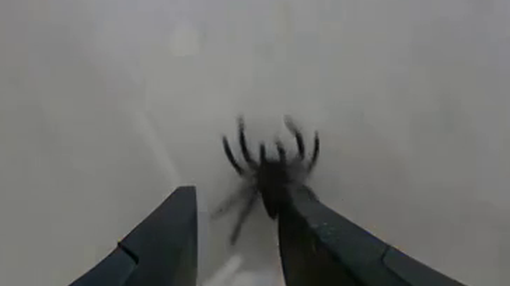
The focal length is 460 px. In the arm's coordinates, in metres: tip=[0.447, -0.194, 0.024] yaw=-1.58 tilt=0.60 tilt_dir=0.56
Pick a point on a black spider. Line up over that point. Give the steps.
Black spider: at (266, 173)
Where the gripper would land: (259, 214)
Error right in the image ≈ 0.002 m
Error up in the image ≈ 0.011 m
Image right, in the arm's axes = (cos(yaw), sin(yaw)) = (cos(-1.58), sin(-1.58)) = (-0.009, -1.000)
Image up, in the arm's axes = (-sin(yaw), cos(yaw)) = (1.000, -0.009)
Move = error right × image right + error up × image up = 0.002 × (-0.009, -1.000) + 0.011 × (1.000, -0.009) = (0.011, -0.002) m
Target = tip + move = (0.447, -0.194) + (0.011, -0.002) = (0.458, -0.196) m
Length of the move = √(0.011² + (-0.002)²) = 0.011 m
Already lined up (within 0.02 m)? 0.011 < 0.02, so yes
